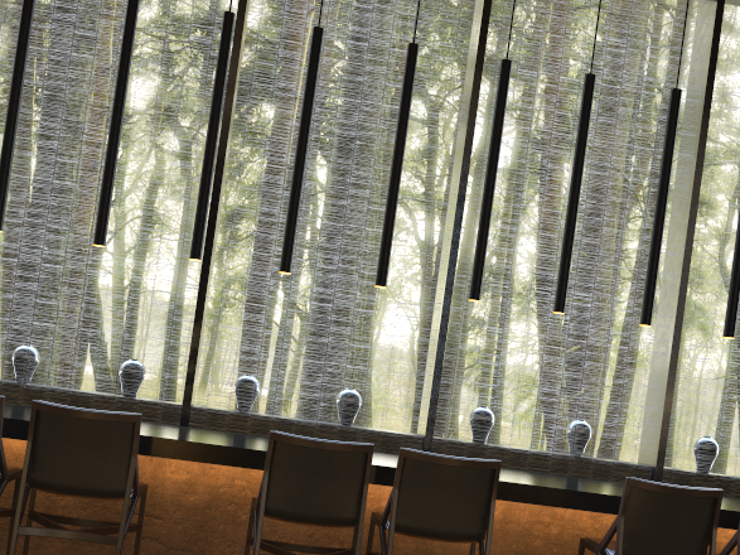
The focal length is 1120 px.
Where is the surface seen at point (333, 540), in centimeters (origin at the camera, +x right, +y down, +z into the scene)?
(-19, 133, 557)

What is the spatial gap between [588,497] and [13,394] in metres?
3.49

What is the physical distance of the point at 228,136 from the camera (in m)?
6.94

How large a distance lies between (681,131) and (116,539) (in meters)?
4.74

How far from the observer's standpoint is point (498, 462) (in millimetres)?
4895

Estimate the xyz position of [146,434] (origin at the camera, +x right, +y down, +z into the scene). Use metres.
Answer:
(-1.06, 0.75, 5.27)

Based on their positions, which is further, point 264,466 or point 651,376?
point 651,376

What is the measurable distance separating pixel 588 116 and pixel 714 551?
91.1 inches

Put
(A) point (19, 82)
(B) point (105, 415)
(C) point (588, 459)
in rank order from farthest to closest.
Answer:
(C) point (588, 459) → (A) point (19, 82) → (B) point (105, 415)

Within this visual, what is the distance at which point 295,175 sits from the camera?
225 inches

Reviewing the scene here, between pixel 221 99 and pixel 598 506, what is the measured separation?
276 centimetres

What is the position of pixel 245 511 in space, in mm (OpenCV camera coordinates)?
(-627, 1174, 5541)

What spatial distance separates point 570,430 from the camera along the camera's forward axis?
7.09 metres

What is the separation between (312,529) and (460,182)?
251cm

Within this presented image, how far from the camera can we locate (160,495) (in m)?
5.51

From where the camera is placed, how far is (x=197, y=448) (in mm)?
5212

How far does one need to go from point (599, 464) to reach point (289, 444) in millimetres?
2905

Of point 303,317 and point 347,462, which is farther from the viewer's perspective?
point 303,317

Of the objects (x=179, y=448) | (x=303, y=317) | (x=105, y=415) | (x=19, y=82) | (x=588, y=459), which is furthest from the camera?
(x=303, y=317)

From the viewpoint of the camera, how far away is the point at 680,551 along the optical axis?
5.01 m

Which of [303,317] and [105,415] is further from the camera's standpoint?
[303,317]

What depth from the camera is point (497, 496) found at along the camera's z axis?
17.5 feet

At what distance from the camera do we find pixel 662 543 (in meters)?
4.99
